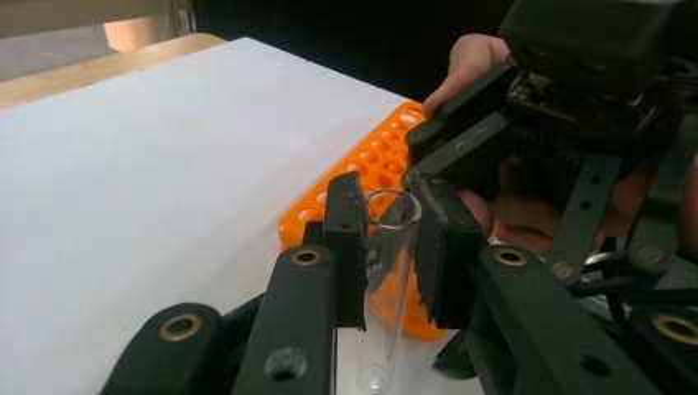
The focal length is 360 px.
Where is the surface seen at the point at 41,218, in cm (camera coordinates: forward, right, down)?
(26.3, -22.8, 1.5)

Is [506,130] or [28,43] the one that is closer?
[506,130]

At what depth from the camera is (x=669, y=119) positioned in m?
0.121

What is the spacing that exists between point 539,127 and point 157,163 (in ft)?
1.031

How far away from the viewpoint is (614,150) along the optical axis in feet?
0.407

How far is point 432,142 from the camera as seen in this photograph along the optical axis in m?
0.159

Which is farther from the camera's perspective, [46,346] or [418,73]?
[418,73]

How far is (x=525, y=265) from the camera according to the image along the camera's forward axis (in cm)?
7.0

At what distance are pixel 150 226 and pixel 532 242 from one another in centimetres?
26.4

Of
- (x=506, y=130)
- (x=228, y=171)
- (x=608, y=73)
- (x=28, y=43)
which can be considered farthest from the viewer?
(x=28, y=43)

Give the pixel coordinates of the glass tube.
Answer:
(384,288)

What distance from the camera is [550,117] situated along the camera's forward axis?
0.133m

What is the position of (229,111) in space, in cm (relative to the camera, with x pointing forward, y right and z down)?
(41.5, -13.8, -10.1)

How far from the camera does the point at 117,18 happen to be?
149.5 centimetres

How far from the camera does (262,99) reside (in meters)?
0.447

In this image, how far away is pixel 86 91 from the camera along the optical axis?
399 millimetres

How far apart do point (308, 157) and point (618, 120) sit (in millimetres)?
285
